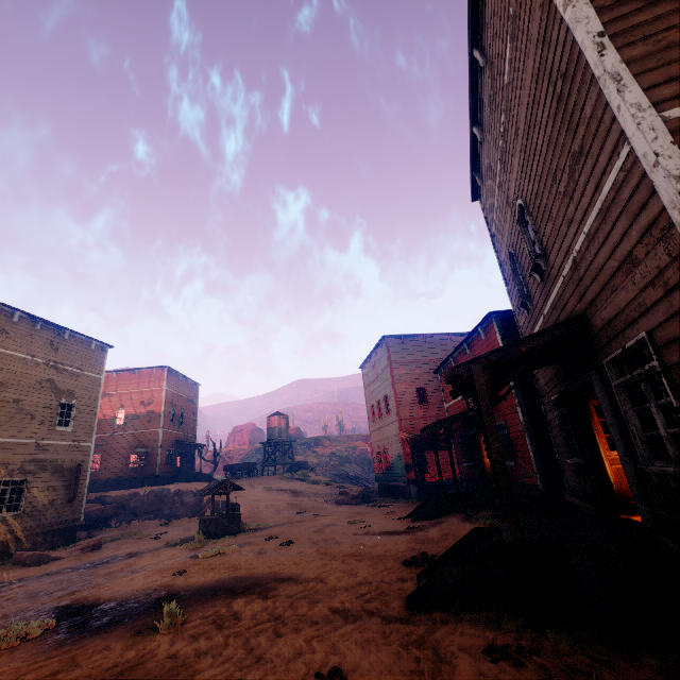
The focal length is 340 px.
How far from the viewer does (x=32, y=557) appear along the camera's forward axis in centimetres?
1326

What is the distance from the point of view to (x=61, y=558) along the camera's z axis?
45.3ft

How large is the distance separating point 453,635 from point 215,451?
3986 centimetres

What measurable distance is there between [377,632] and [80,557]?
48.1 ft

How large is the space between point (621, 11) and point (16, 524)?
24.3m

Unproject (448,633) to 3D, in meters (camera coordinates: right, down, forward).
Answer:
(1.50, 4.05, 4.68)

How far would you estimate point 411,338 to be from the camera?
25.5m

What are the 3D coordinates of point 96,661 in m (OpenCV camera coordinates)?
(-3.55, 4.68, 4.95)

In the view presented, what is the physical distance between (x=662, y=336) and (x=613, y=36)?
10.6 feet

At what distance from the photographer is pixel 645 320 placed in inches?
152

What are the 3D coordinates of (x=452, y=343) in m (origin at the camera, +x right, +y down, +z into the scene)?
(8.54, 0.28, 25.91)

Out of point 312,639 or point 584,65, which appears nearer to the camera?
point 584,65

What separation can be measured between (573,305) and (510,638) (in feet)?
16.4

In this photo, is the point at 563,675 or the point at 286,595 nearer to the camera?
the point at 563,675

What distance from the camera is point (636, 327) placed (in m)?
4.06

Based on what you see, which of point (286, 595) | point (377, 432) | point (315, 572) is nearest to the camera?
point (286, 595)

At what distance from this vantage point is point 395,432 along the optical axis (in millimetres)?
23688

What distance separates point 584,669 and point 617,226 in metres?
4.93

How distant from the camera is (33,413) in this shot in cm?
1683

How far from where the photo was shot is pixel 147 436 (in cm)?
3180

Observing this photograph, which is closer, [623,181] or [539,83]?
[623,181]

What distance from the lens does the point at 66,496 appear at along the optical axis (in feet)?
58.3

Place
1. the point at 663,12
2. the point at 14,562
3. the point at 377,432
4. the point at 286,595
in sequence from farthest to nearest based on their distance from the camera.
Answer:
the point at 377,432 > the point at 14,562 > the point at 286,595 > the point at 663,12
